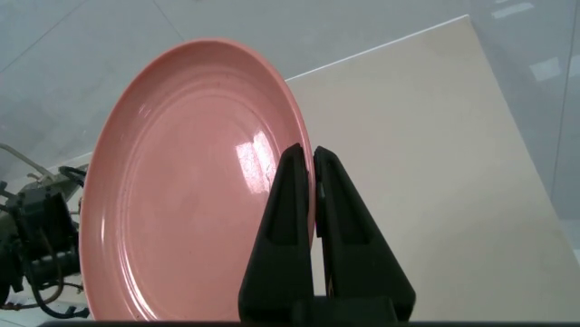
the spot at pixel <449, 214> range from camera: 13.1 inches
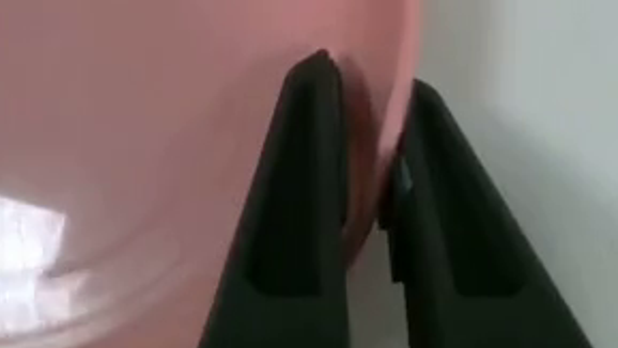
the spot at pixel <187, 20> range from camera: 6.1 inches
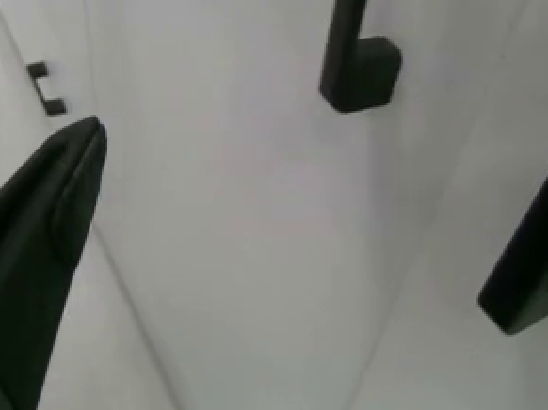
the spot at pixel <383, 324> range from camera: 8.9 inches
